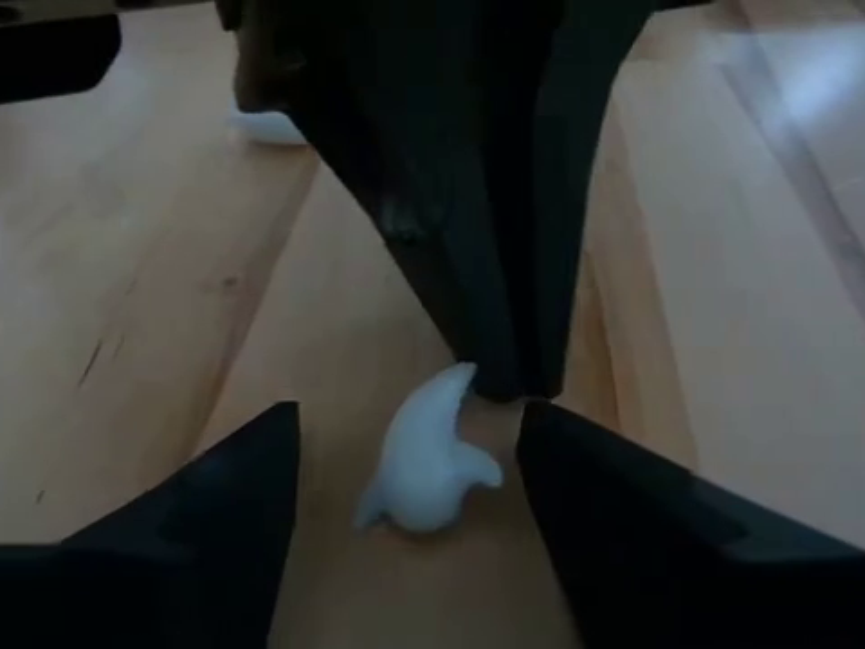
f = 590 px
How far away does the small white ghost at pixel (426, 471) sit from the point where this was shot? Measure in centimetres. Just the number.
9.0
